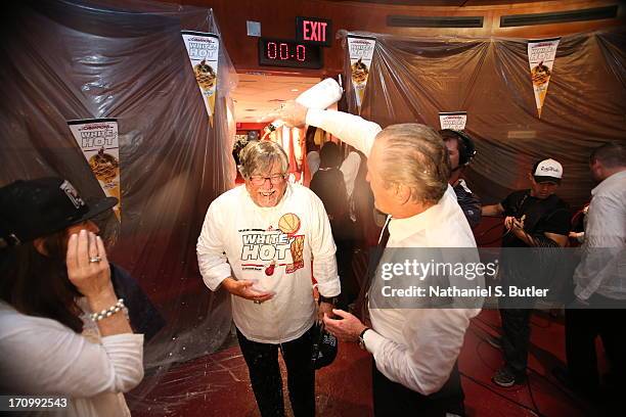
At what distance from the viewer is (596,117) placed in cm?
381

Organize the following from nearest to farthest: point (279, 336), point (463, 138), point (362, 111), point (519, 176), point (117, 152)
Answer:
point (279, 336) → point (463, 138) → point (117, 152) → point (362, 111) → point (519, 176)

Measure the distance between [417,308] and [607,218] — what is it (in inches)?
72.0

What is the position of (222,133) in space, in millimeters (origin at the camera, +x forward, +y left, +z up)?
(2922, 856, 711)

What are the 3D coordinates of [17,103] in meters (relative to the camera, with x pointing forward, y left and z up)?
(2.05, 1.96, 0.70)

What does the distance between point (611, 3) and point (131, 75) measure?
19.1 ft

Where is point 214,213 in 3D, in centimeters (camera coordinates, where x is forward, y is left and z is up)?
(170, 54, -3)

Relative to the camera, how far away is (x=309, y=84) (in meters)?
5.92

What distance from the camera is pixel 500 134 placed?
3857 millimetres

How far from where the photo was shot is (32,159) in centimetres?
208

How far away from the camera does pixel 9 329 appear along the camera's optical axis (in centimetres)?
74

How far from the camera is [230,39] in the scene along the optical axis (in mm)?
3617

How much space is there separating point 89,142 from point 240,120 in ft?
36.6

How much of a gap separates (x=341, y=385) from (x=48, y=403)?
214 centimetres

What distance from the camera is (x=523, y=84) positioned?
3713 millimetres

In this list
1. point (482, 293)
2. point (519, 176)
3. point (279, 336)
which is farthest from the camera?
point (519, 176)

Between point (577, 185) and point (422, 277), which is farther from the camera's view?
point (577, 185)

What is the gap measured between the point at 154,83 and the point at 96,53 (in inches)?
16.3

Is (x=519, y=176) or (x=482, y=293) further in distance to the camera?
(x=519, y=176)

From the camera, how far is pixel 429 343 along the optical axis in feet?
3.15

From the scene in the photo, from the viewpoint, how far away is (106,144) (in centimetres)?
238

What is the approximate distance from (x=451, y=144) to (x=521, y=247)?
1200 millimetres

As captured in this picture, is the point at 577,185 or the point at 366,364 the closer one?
the point at 366,364
